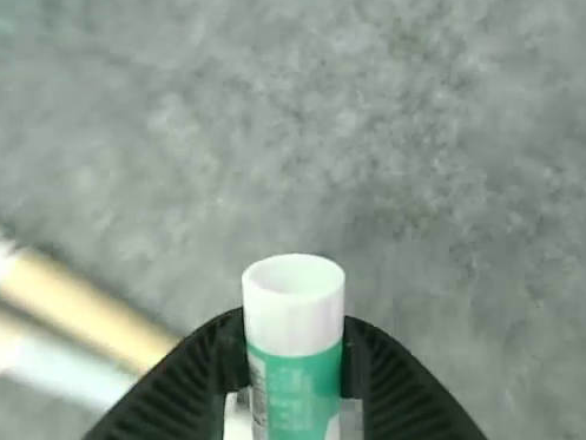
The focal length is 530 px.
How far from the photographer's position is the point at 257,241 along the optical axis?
0.141m

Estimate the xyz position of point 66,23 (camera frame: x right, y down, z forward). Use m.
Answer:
(-0.051, -0.044, 0.126)

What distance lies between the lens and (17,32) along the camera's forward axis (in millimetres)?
126

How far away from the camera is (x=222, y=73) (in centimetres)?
12.8

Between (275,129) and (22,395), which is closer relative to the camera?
(275,129)

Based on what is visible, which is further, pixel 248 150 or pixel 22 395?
pixel 22 395

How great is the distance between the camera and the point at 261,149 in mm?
134

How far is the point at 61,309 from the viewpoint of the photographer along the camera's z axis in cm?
13.9

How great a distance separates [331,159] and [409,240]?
3.0 cm

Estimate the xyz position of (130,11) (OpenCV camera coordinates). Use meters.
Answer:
(-0.036, -0.047, 0.125)

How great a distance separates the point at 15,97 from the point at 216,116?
0.046 meters

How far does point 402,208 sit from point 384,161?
1.3 centimetres

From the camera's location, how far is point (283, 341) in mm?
111

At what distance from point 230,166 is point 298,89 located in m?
0.026

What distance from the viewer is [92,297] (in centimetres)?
14.0

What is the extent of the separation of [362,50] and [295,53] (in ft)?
0.052

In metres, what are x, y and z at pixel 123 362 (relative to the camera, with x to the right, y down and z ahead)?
(-0.046, 0.039, 0.146)

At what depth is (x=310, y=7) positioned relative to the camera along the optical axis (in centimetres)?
12.4

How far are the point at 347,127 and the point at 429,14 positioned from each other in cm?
3.2

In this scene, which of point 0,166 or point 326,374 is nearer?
point 326,374

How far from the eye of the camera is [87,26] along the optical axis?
0.126 m
